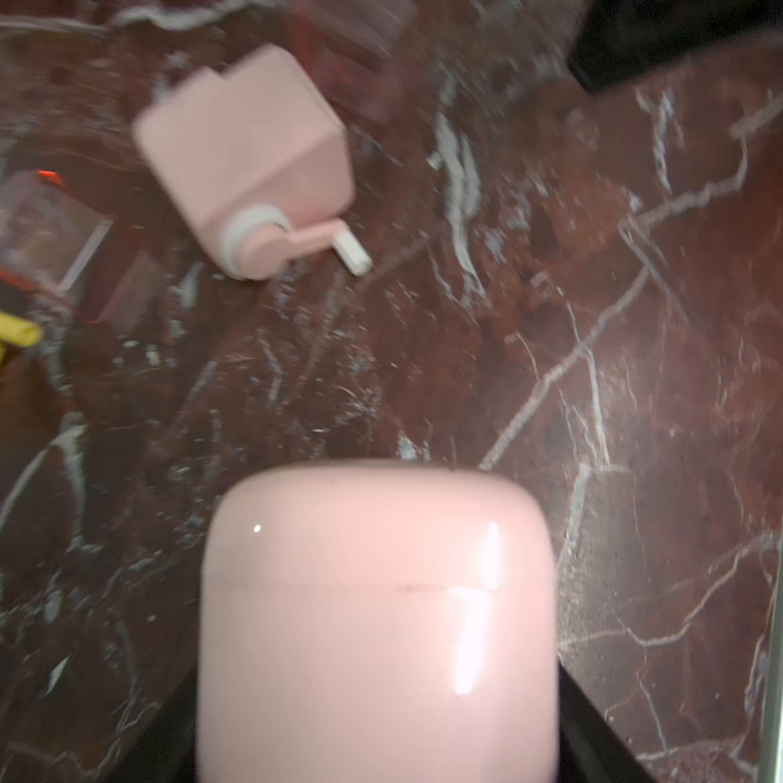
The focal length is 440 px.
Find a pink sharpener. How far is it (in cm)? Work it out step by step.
Location: (242, 145)
Opposite edges: (192, 230), (344, 130)
Size in the image = √((344 - 192)² + (230 - 130)²) = 182 px
True size ≈ 7.7 cm
Depth = focal length · true size / size in the image = 440 · 7.7 / 182 = 18.6 cm
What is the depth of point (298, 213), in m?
0.21
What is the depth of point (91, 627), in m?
0.20
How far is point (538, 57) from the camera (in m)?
0.25
